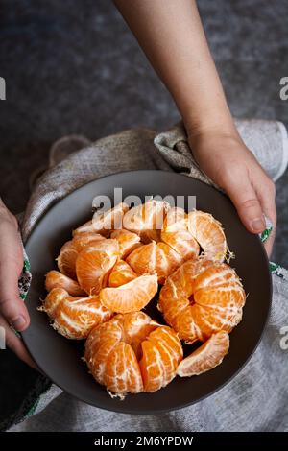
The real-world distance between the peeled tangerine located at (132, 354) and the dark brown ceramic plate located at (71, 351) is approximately 0.061 m.
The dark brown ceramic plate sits 0.632 m from the camera.
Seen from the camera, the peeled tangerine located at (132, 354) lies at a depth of 0.600 m.
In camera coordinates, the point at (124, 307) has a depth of 0.609 m.
